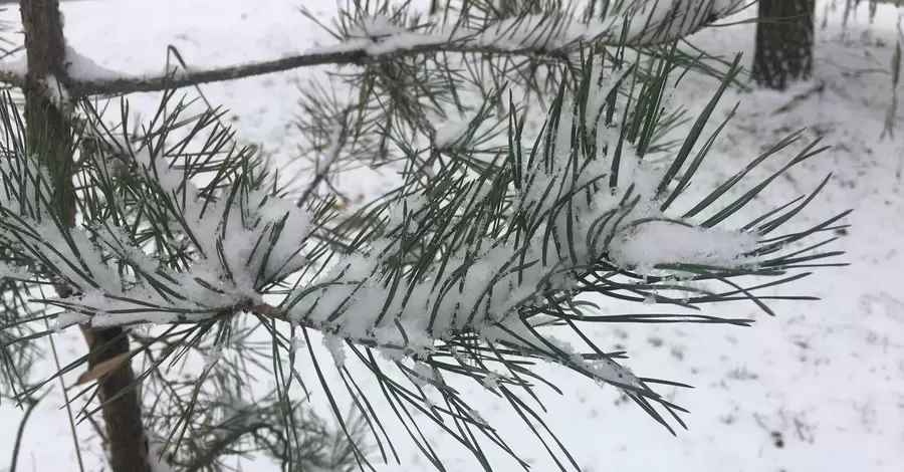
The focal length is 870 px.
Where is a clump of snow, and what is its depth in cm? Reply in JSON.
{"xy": [679, 245], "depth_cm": 35.3}
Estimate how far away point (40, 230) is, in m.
0.44
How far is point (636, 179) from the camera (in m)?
0.38
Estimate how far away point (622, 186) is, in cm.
37.8
